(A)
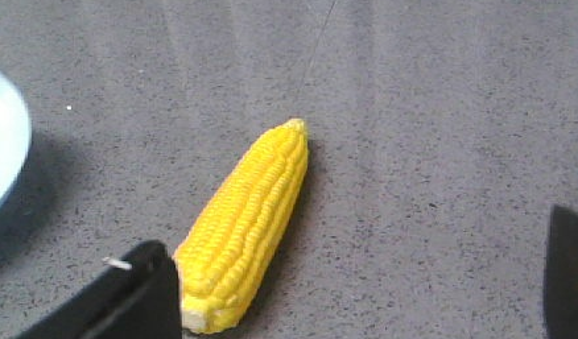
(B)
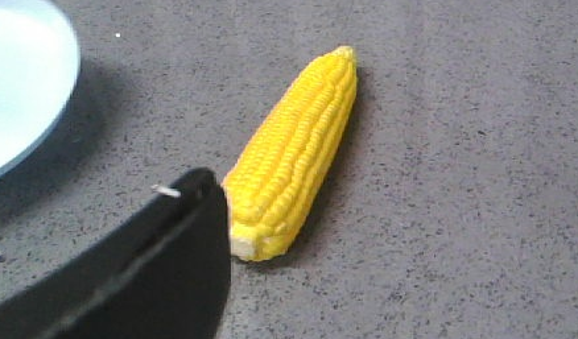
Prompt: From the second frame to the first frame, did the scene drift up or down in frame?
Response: down

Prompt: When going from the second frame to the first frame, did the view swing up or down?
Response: up

